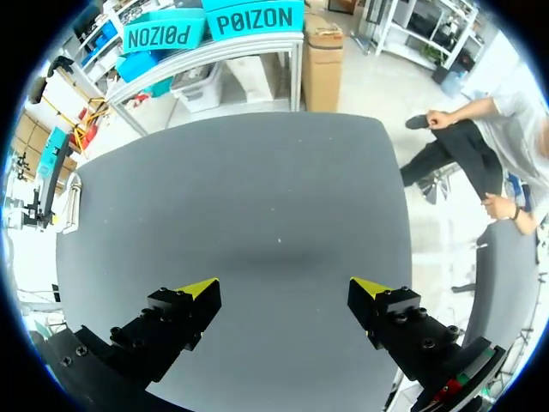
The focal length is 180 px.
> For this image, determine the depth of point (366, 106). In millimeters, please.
1156 mm
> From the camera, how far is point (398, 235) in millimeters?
243 mm
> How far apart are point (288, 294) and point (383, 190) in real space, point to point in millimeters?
215 mm
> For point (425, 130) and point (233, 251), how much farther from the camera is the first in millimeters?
859 mm
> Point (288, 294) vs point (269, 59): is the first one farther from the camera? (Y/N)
N
